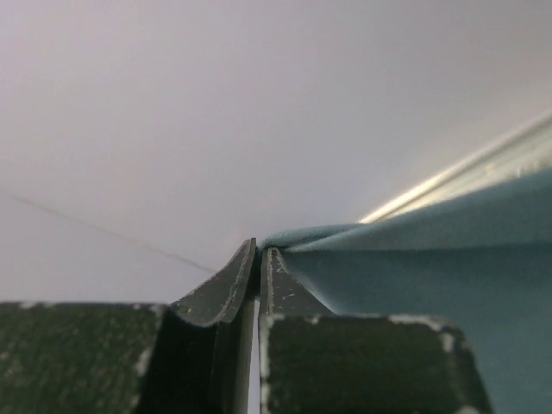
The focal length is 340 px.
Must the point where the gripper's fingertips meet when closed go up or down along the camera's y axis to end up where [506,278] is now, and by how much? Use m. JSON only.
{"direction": "down", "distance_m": 0.020}

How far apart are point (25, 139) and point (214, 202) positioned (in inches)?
9.68

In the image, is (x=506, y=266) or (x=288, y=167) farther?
(x=288, y=167)

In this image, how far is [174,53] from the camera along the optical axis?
33.8 cm

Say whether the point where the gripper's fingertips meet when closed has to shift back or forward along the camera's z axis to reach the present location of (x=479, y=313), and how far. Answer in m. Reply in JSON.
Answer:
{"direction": "forward", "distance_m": 0.044}

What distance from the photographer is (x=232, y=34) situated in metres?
0.33

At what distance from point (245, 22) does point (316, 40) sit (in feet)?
0.25

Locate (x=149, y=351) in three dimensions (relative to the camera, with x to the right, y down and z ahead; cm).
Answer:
(-1.2, 1.3, 3.2)

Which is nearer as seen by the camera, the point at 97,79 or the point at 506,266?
the point at 506,266

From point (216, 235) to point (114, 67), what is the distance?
0.31 meters

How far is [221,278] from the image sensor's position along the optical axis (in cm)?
10.0

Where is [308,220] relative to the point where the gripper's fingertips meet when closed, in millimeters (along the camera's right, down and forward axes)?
(66, 2, 455)

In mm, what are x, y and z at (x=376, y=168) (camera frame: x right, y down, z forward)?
(160, -64, 531)

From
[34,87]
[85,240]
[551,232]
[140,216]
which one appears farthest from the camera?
[140,216]

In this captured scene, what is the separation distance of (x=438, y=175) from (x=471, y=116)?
126mm

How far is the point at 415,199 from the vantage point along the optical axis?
0.60 meters

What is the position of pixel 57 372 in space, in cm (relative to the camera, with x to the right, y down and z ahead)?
(-2.0, 1.5, 3.0)

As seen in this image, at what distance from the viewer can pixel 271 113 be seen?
413 millimetres

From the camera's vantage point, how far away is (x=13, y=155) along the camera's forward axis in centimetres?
39.9

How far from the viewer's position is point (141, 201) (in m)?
0.49

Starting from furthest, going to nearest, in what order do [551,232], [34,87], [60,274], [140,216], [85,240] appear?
[140,216], [85,240], [60,274], [34,87], [551,232]

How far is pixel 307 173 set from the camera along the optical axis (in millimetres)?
509

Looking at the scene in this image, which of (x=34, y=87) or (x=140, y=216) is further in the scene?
(x=140, y=216)

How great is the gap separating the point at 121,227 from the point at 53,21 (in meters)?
0.29

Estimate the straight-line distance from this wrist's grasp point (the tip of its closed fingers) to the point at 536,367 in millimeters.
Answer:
169

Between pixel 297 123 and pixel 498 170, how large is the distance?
1.111 ft

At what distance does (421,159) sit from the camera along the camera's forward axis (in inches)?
20.93
